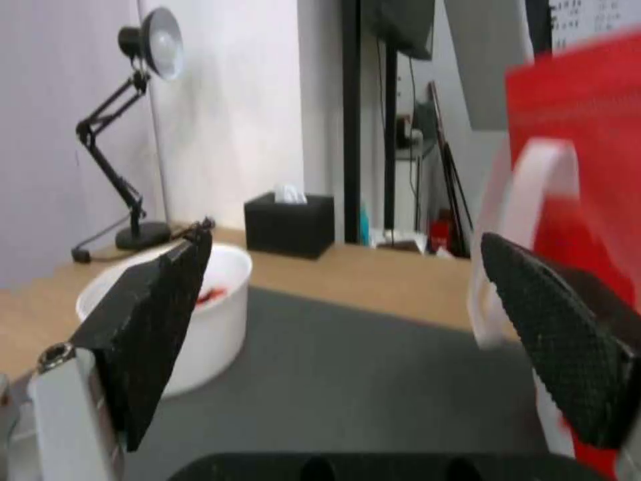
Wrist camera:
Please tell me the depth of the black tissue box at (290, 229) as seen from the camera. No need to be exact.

about 0.78 m

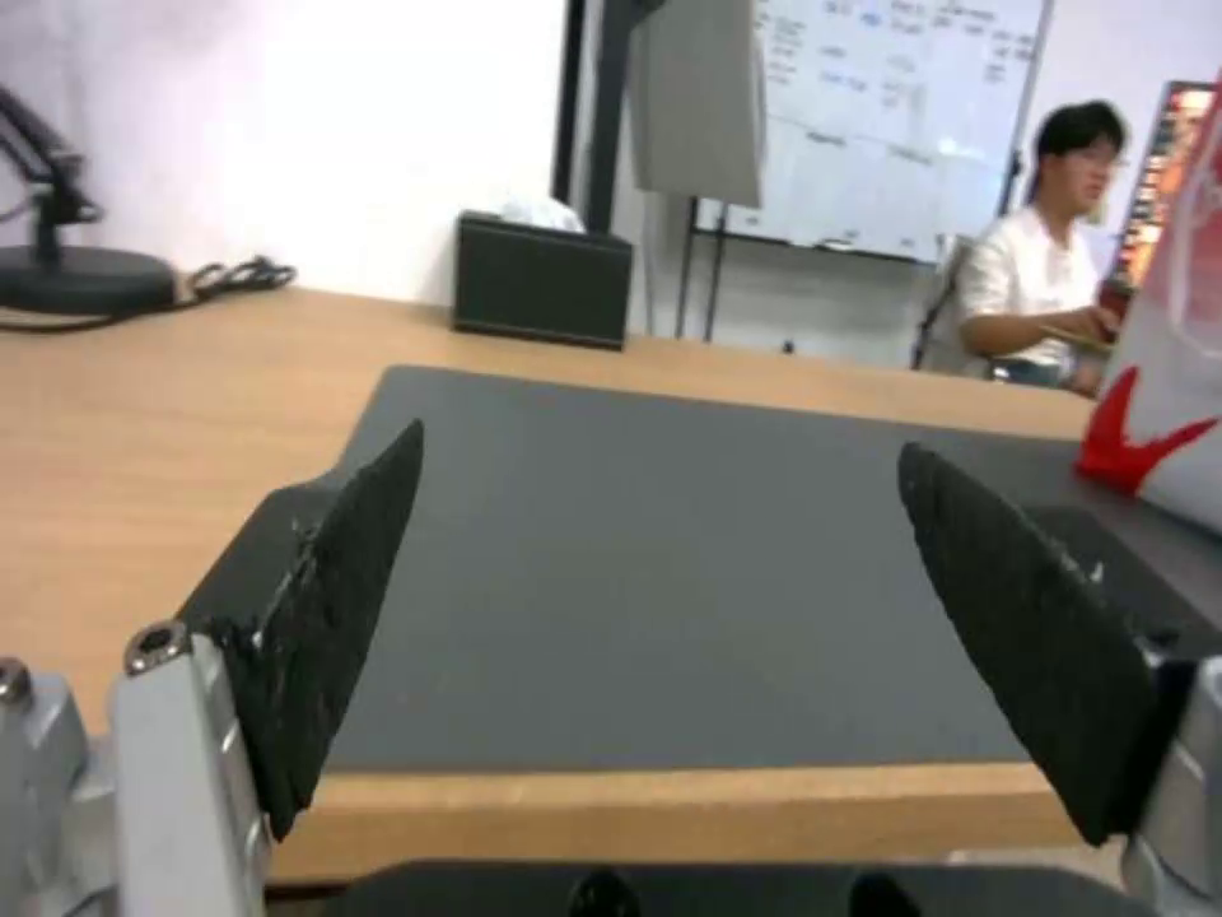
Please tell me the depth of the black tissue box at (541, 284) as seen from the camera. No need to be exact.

about 0.71 m

